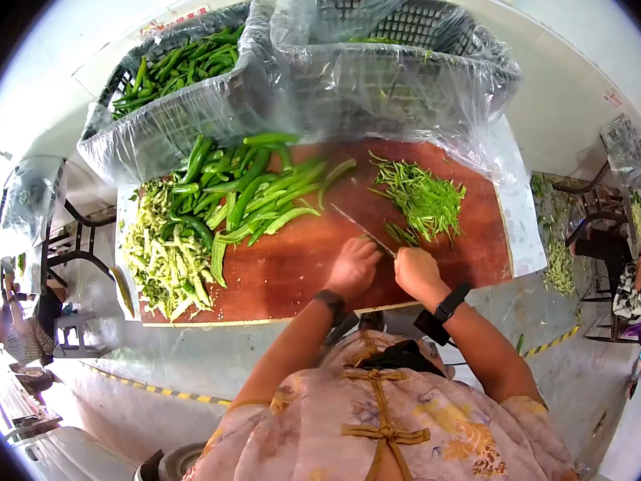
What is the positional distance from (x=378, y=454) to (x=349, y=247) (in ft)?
1.246

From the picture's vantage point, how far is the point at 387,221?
52.0 centimetres

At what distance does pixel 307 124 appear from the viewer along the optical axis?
49.2 centimetres

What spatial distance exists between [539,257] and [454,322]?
47.8cm

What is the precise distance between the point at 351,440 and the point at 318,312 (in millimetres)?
242

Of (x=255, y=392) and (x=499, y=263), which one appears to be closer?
(x=255, y=392)

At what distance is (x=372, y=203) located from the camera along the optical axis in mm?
530

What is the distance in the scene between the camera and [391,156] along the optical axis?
0.547 metres

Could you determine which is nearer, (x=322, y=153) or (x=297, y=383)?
(x=297, y=383)

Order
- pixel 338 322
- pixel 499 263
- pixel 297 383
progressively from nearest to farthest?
pixel 297 383 → pixel 338 322 → pixel 499 263

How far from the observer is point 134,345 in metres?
1.144

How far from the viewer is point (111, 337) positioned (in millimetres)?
1092

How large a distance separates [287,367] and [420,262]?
0.271 metres

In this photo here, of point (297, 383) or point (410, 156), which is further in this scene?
point (410, 156)

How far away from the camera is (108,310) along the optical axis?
1.067m

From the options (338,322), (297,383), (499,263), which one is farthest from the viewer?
(499,263)

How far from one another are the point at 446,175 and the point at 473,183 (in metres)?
0.085

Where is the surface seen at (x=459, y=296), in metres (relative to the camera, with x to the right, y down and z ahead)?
(0.219, 0.087, 0.338)

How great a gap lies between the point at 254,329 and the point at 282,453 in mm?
1126

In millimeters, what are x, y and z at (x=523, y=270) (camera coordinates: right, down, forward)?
(552, 74, 502)

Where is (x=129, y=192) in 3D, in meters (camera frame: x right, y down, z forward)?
(-0.569, -0.150, 0.560)

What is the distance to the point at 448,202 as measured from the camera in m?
0.506

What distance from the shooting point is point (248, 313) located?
1.650 feet
